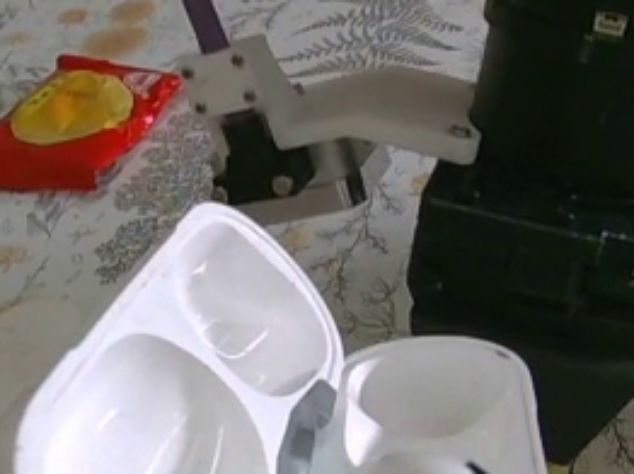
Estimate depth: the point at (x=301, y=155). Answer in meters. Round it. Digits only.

0.25

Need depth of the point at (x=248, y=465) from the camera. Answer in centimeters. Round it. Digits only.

7

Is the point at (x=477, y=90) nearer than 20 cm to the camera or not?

no

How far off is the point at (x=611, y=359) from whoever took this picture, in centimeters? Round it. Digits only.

23

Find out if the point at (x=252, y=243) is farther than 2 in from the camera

yes

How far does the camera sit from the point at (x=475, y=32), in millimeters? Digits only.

527

